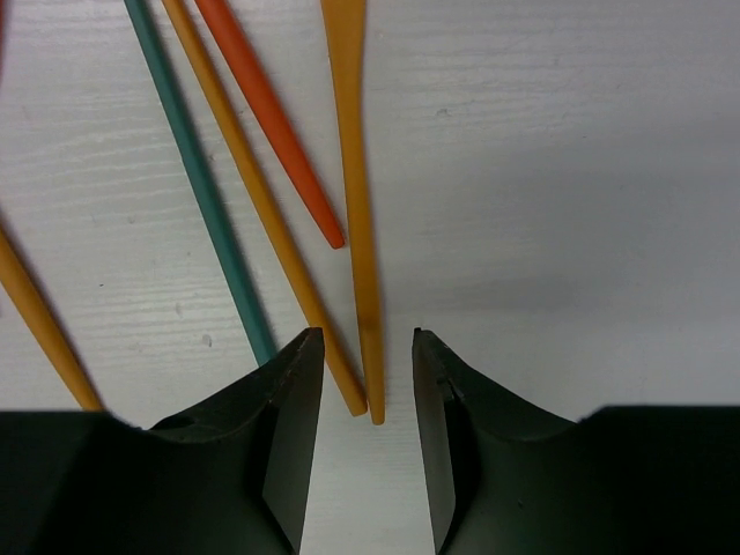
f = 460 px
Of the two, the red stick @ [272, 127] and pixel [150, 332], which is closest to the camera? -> red stick @ [272, 127]
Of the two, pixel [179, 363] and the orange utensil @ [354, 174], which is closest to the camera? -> orange utensil @ [354, 174]
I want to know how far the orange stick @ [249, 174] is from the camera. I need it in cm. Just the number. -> 14.4
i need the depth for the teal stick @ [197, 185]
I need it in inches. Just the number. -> 5.7
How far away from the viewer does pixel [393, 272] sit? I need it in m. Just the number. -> 0.159
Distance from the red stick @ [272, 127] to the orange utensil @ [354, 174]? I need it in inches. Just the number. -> 1.1
